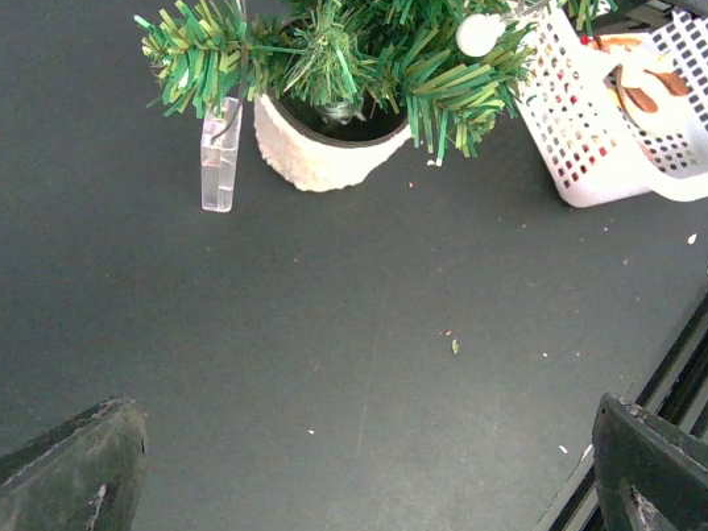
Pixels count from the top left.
<question>How far does the camera sit from the white ball at x=479, y=34? Give it in millimeters. Digits only.</question>
<answer>190</answer>
<question>How far does the camera sit from the cream pot at x=328, y=154? Give it in millimeters. Digits only.</question>
<answer>296</answer>
<question>How far does the camera sit from the spot at x=487, y=62? Give it in millimeters. Digits only.</question>
<answer>200</answer>
<question>How far does the camera sit from the spot at x=502, y=128? Give it in millimeters. Digits only.</question>
<answer>420</answer>
